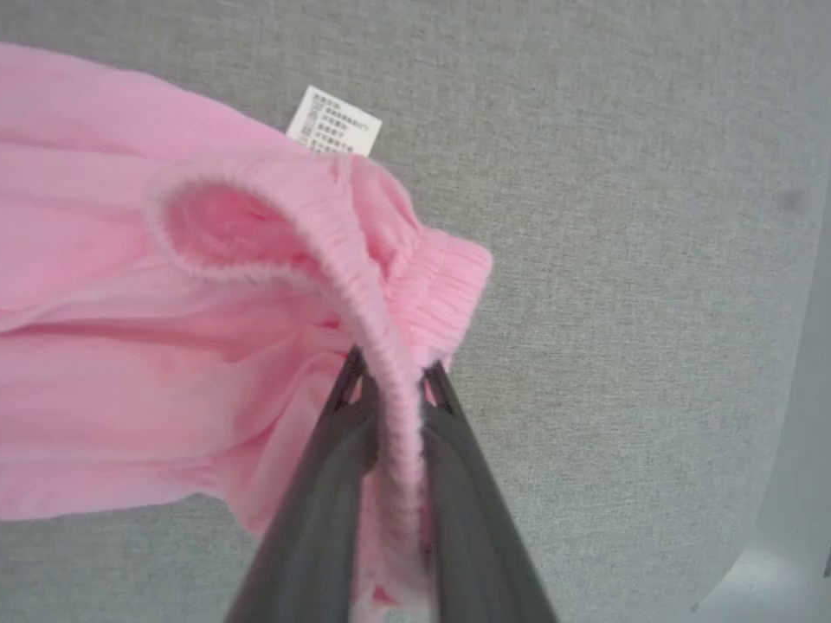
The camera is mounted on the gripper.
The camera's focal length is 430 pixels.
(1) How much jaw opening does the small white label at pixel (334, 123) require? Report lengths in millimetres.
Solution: Somewhere near 18 millimetres.
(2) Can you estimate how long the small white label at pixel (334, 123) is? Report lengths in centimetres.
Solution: It's about 2.7 centimetres long.
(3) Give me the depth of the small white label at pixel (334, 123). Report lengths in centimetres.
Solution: Around 14.0 centimetres.
